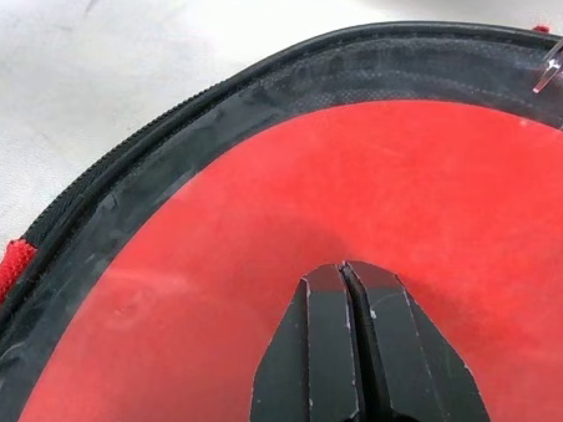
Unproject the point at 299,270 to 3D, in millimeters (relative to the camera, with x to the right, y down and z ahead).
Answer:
(4, 13, 106)

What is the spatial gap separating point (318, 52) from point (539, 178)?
0.212 ft

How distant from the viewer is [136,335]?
0.319 feet

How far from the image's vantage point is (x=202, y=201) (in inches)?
4.43

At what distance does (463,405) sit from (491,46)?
11.2 cm

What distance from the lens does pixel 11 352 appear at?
0.09 metres

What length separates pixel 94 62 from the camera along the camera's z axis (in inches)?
5.98

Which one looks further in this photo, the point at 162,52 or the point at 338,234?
the point at 162,52

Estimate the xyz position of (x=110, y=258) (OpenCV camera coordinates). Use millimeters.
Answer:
(-37, 10, 105)

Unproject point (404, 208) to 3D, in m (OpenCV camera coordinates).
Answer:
(0.029, -0.001, 0.115)

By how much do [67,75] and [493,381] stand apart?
0.14m

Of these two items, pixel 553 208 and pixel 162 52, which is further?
pixel 162 52

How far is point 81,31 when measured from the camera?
0.517 feet

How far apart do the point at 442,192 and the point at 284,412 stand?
74 mm

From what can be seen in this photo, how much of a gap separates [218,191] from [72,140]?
5.3 cm

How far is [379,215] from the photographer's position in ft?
0.37

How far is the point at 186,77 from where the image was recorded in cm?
15.0

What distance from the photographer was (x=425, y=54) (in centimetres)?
13.7

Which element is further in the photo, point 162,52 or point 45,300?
point 162,52

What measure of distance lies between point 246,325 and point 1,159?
86 mm

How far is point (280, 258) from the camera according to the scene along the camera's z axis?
107 mm
